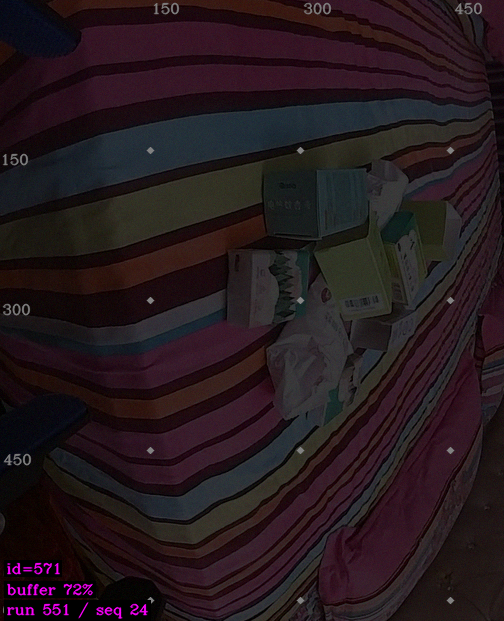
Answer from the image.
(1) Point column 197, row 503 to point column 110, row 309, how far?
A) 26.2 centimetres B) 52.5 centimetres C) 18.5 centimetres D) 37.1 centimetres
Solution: C) 18.5 centimetres
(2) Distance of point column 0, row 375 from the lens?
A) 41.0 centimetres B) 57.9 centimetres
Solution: A) 41.0 centimetres
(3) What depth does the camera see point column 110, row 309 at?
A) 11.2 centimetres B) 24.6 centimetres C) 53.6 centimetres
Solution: B) 24.6 centimetres
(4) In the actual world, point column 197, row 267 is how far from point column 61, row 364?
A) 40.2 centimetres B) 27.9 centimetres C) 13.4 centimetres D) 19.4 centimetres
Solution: C) 13.4 centimetres
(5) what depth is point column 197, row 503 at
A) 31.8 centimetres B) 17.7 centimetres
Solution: A) 31.8 centimetres
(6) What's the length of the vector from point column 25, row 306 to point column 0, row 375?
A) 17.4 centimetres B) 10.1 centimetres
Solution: A) 17.4 centimetres
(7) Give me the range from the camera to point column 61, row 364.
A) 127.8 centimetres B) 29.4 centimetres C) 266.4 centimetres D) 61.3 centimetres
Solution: B) 29.4 centimetres
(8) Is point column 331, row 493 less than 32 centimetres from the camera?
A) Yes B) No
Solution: B) No
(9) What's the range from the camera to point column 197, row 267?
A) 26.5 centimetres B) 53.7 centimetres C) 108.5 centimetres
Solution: A) 26.5 centimetres
